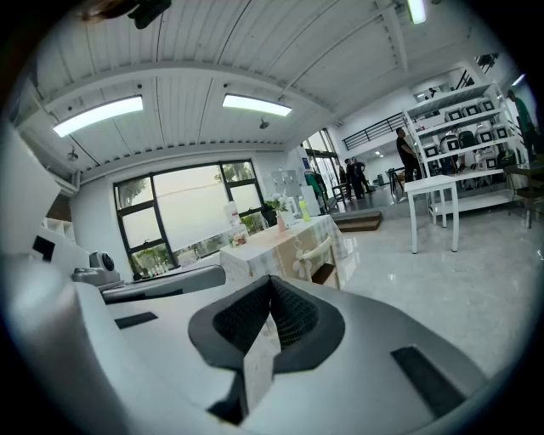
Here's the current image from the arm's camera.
How far does the camera sit from the chair at (316, 253) (m)?
Answer:
Roughly 0.68 m from the viewpoint.
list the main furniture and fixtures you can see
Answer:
tables, chair, shelving unit, windows, ceiling lights
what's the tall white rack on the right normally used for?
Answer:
It's used for storing or displaying items on its shelves.
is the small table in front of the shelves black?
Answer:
No, the small table in front of the shelves is white.
